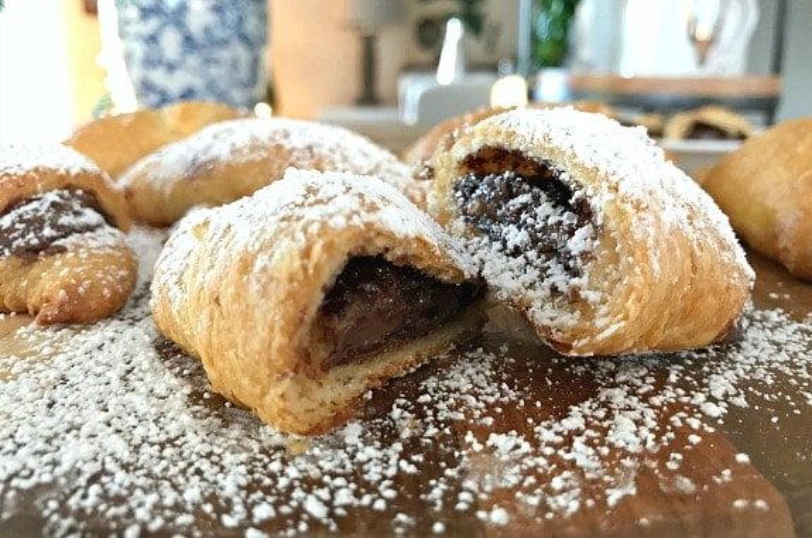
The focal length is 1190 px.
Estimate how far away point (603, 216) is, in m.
0.270
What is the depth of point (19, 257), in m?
0.311
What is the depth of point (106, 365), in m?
0.274
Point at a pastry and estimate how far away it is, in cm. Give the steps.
Location: (312, 294)
Endpoints: (151, 305), (476, 283)
Apparent span = √((476 − 151)² + (305 − 283)²) = 326 px
Physical span ≈ 7.0 cm
Distance = focal length × physical span ÷ apparent span = 1190 × 7.0 ÷ 326 = 25.6 cm
